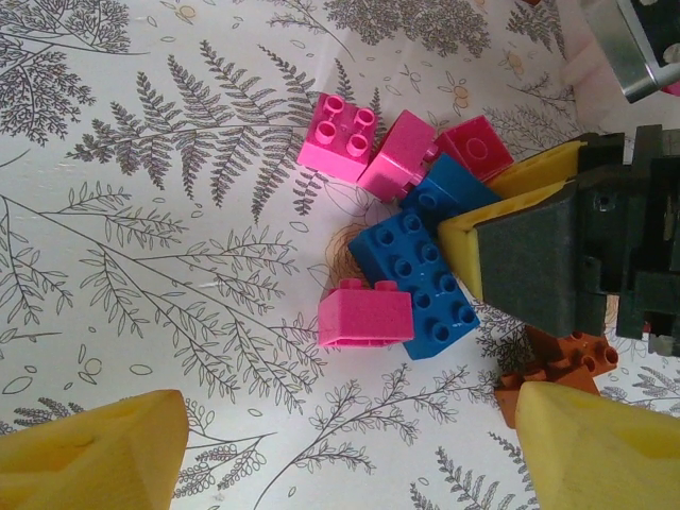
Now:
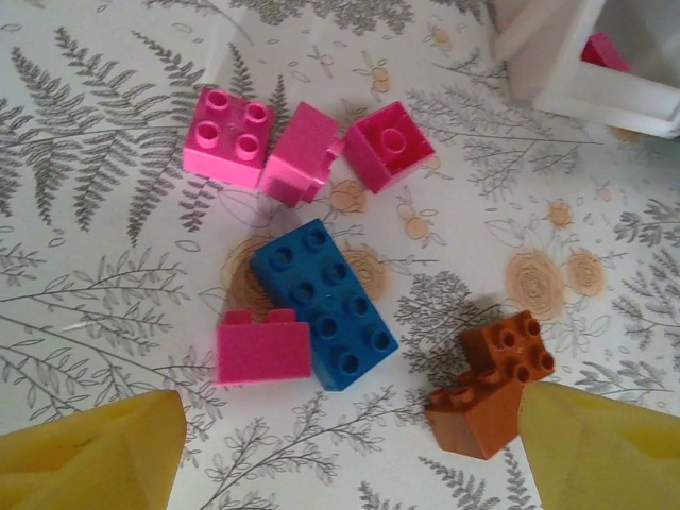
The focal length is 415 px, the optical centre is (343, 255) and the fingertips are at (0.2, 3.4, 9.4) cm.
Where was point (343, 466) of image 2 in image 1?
[423, 431]
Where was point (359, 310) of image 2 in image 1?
[448, 288]
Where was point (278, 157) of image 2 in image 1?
[385, 155]
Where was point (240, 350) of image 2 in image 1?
[353, 311]
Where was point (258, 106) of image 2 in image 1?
[367, 112]
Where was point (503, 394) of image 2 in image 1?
[571, 378]
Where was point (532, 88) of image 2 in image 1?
[596, 113]
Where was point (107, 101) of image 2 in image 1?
[238, 101]
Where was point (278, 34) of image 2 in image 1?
[375, 53]
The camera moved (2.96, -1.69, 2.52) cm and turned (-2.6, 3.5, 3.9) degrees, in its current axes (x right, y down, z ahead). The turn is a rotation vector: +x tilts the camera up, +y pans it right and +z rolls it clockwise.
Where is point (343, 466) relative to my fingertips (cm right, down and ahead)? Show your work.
Match in image 1: (423, 431)
Lens distortion: small
With the camera's turn undone = (423, 431) rotated by (2.6, -3.5, -3.9) degrees = (407, 403)
Shift in x = 407 − 343 = 64 px
Pixels from centre = 407 − 343 = 64 px
Depth = (focal length × move right − pixels from centre × move ahead) / shift = (415 × 2.96 − 64 × 2.52) / 64 = (1228.4 − 161.28) / 64 = 1067.12 / 64 = 16.7 cm
Right of the camera = (x − centre x) × depth / focal length = (343 − 343) × 16.7 / 415 = 0.0 cm
Down from the camera = (y − centre y) × depth / focal length = (466 − 255) × 16.7 / 415 = 8.5 cm
Offset = (right, down, depth) − fingertips = (0.0, 8.5, 16.7) − (0.2, 3.4, 9.4) = (-0.2, 5.1, 7.3) cm
Between the fingers? no
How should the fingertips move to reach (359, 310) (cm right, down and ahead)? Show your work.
Match in image 1: (448, 288)
Lens distortion: small
With the camera's turn undone = (448, 288) rotated by (2.6, -3.5, -3.9) degrees = (423, 263)
Shift in x = 423 − 359 = 64 px
Pixels from centre = 423 − 343 = 80 px
Depth = (focal length × move right − pixels from centre × move ahead) / shift = (415 × 2.96 − 80 × 2.52) / 64 = (1228.4 − 201.6) / 64 = 1026.8 / 64 = 16.0 cm
Right of the camera = (x − centre x) × depth / focal length = (359 − 343) × 16.0 / 415 = 0.6 cm
Down from the camera = (y − centre y) × depth / focal length = (310 − 255) × 16.0 / 415 = 2.1 cm
Offset = (right, down, depth) − fingertips = (0.6, 2.1, 16.0) − (0.2, 3.4, 9.4) = (0.4, -1.3, 6.6) cm
Between the fingers? no
